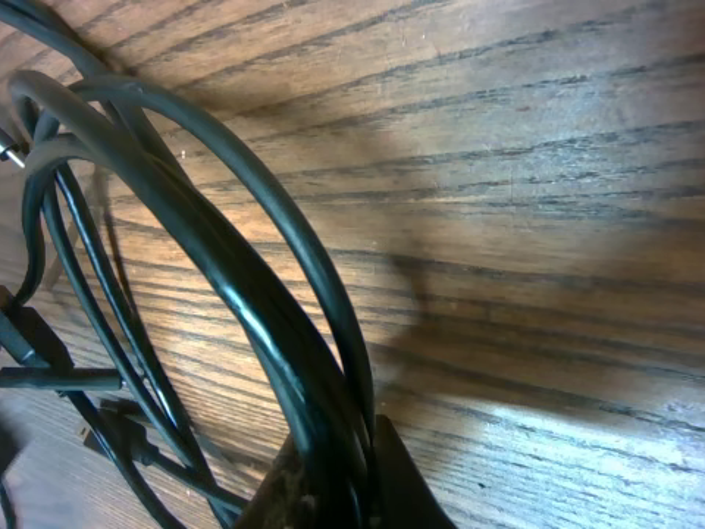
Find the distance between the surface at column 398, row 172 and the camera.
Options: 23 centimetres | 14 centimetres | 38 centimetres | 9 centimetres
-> 9 centimetres
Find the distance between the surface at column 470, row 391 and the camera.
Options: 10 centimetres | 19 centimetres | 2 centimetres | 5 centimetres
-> 10 centimetres
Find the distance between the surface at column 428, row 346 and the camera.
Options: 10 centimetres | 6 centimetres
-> 10 centimetres
